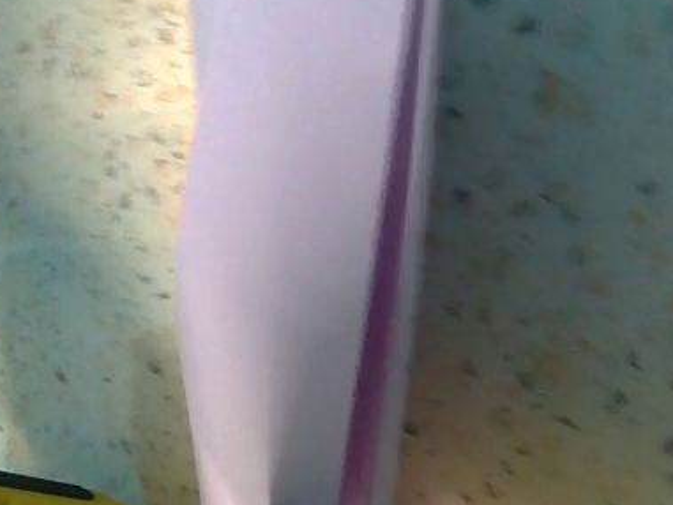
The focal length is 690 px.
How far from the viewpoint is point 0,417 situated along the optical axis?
0.200m

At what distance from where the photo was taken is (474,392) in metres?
0.097

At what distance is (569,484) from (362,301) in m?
0.037

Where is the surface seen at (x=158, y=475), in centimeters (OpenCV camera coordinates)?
(-4.0, 5.0, 15.2)

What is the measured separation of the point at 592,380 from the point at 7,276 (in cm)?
15.1

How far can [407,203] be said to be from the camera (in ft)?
0.304

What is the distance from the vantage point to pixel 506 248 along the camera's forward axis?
9.1 cm

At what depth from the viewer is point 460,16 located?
8.9 cm

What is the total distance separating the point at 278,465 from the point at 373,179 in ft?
0.155

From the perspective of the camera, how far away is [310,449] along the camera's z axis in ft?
0.338

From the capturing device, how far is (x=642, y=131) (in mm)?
78

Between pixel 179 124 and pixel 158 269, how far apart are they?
0.030 metres

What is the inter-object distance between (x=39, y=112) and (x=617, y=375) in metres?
0.132

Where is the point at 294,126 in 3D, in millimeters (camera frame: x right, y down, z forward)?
(-6, -18, 101)

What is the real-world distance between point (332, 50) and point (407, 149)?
0.057 ft

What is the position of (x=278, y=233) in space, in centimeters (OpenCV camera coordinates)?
(-0.9, -0.3, 10.5)

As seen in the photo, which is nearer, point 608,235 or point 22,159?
point 608,235

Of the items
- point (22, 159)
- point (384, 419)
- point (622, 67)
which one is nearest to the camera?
point (622, 67)

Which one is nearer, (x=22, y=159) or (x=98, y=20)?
(x=98, y=20)

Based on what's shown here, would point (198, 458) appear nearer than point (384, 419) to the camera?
No

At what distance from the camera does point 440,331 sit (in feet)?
0.324

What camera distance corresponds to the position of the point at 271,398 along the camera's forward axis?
0.108m

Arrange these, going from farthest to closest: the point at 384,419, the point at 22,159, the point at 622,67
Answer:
1. the point at 22,159
2. the point at 384,419
3. the point at 622,67
